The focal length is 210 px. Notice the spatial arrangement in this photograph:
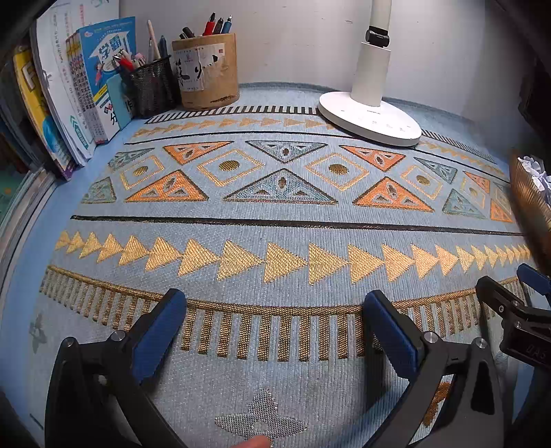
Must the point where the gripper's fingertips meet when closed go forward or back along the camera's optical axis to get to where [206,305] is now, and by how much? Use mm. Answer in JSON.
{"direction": "back", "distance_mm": 19}

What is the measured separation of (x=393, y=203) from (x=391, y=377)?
0.444ft

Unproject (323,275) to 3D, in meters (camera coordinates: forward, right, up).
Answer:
(0.123, 0.030, -0.027)

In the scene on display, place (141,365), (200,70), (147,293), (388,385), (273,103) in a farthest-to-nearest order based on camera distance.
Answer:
(273,103)
(200,70)
(147,293)
(388,385)
(141,365)

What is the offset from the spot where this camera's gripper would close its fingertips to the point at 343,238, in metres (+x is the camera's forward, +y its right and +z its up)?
(0.009, 0.048, 0.029)

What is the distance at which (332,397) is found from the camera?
8.1 centimetres

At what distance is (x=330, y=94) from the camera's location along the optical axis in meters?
0.271

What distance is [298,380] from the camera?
0.287ft

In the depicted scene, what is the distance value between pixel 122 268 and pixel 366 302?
0.162m

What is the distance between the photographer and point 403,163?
0.649ft

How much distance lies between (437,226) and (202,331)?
19.7cm

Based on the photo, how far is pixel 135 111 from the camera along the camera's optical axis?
0.287 meters

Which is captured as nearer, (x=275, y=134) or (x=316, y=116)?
(x=275, y=134)

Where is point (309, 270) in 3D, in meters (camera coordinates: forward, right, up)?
(0.125, 0.022, -0.025)

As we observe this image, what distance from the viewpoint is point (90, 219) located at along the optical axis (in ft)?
0.491

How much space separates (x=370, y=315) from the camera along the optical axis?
0.098m

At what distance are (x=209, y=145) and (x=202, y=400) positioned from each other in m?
0.224

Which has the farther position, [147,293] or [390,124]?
[390,124]

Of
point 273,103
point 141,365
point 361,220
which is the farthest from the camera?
point 273,103

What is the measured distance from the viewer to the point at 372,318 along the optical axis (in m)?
0.095

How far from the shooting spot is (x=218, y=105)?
10.66 inches

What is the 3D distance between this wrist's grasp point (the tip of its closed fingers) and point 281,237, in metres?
0.032

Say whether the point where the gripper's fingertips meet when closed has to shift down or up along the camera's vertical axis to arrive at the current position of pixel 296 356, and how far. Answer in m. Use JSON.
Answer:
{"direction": "down", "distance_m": 0.031}

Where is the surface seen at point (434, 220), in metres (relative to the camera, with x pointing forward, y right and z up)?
(0.150, 0.144, 0.009)

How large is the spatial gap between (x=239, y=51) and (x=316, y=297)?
1.252ft

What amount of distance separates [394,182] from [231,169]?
15.5cm

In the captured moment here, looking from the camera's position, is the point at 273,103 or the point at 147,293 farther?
the point at 273,103
